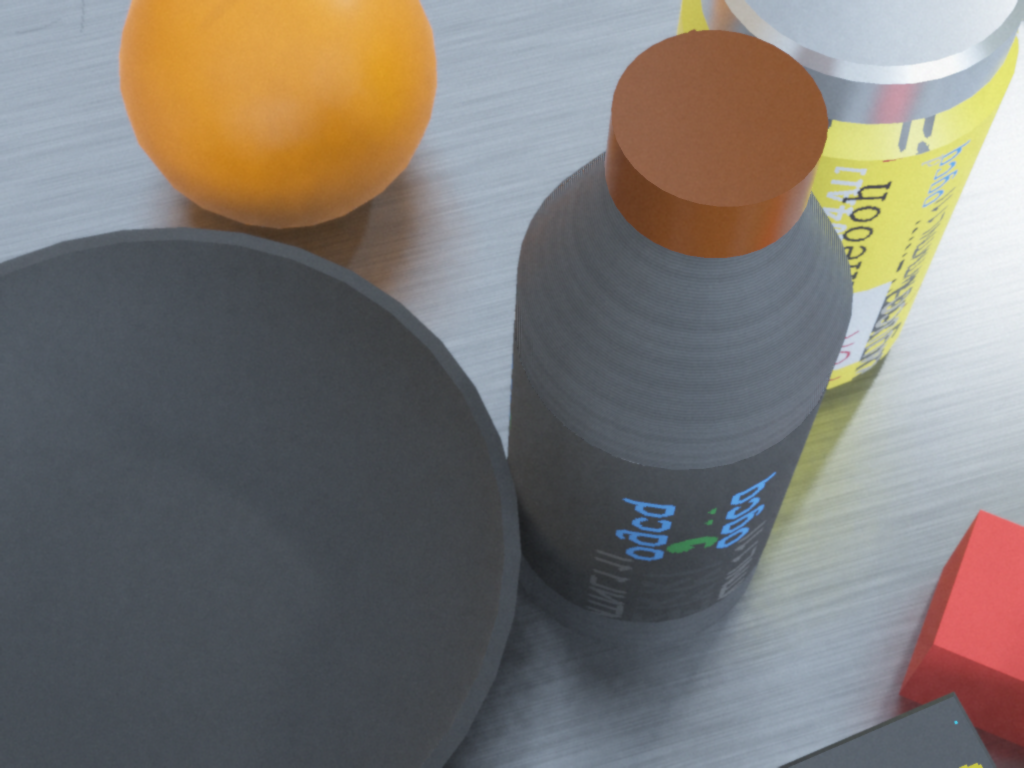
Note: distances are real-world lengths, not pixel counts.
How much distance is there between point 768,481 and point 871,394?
3.70 inches

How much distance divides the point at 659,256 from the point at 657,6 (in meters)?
0.197

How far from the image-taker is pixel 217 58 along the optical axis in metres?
0.351

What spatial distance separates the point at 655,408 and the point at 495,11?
0.630 feet

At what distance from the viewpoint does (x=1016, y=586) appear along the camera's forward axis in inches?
13.08

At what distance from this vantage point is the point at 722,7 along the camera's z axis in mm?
296

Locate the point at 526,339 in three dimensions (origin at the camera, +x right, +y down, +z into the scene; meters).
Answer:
(0.002, -0.007, 0.280)

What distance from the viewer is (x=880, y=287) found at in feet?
1.127

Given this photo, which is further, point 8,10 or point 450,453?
point 8,10

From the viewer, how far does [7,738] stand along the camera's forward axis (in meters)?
0.339

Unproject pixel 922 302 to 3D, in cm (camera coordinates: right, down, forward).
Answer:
(9.2, -1.8, 39.6)

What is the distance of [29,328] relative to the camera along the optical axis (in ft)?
1.181

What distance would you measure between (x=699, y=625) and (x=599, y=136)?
12.5 centimetres

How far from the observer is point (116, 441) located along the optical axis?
0.369 metres

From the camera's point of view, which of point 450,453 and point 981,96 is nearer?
point 981,96

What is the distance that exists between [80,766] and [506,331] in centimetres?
12.9

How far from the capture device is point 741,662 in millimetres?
355

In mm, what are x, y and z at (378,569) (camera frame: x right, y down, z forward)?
(-27, 37, 356)

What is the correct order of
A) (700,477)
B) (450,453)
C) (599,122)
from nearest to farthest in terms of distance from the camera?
(700,477) → (450,453) → (599,122)

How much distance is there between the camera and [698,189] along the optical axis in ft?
0.779

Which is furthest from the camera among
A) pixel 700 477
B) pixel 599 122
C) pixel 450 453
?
pixel 599 122

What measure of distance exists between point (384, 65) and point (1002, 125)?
0.507ft
